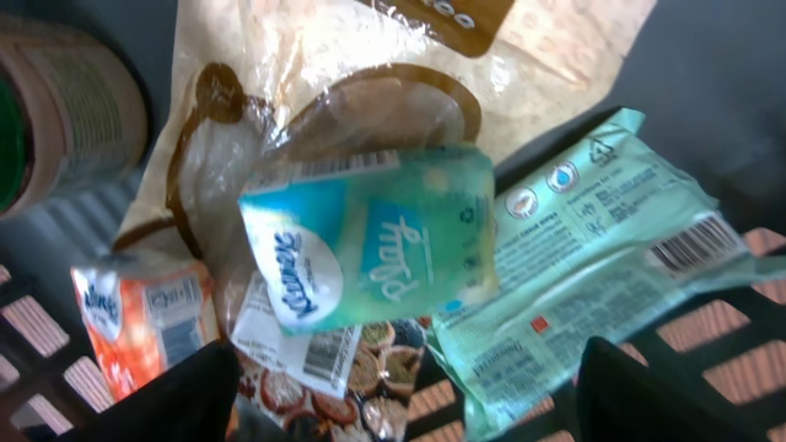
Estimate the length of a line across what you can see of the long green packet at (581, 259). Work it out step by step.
Physical size ≈ 11.5 cm
Edge pixels: (429, 344), (703, 193)
Apparent size = √((703 - 429)² + (344 - 193)²) = 313 px
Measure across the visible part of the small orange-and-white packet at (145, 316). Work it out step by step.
Physical size ≈ 5.0 cm
Edge pixels: (90, 336), (210, 293)
Apparent size = √((210 - 90)² + (336 - 293)²) = 127 px
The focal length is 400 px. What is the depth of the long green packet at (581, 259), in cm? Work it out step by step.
Depth = focal length · physical size / apparent size = 400 · 11.5 / 313 = 14.7 cm
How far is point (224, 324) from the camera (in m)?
0.157
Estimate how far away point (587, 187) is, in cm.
15.3
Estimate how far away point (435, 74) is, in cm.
13.0
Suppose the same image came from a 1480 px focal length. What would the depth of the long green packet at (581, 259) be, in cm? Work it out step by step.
Depth = focal length · physical size / apparent size = 1480 · 11.5 / 313 = 54.4 cm
